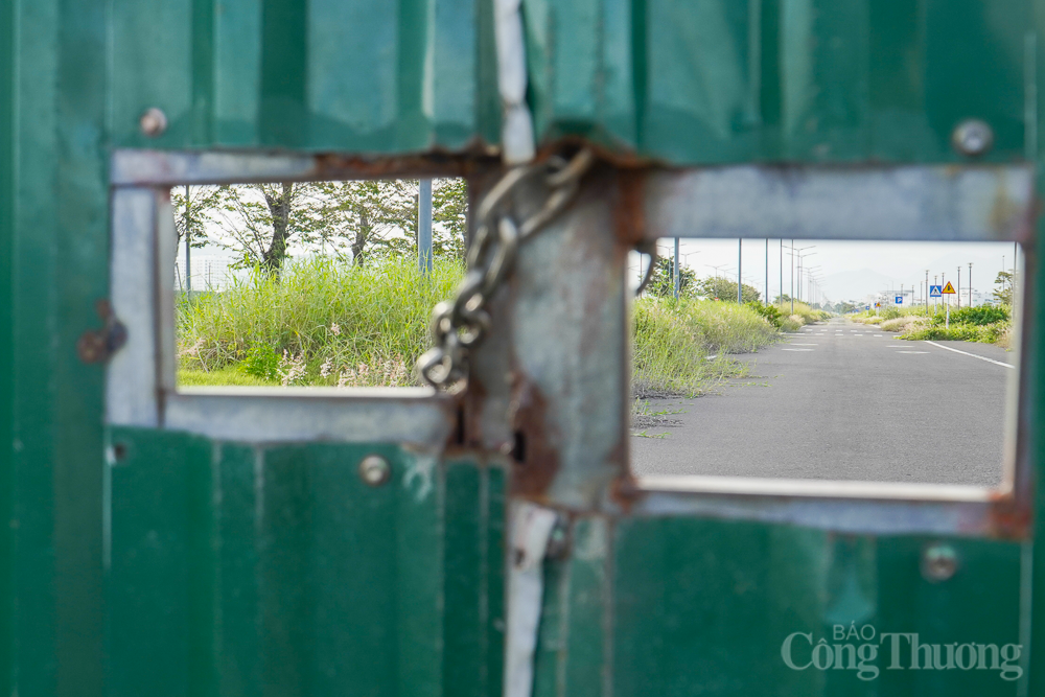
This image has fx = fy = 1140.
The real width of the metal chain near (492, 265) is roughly 2.7 centimetres.
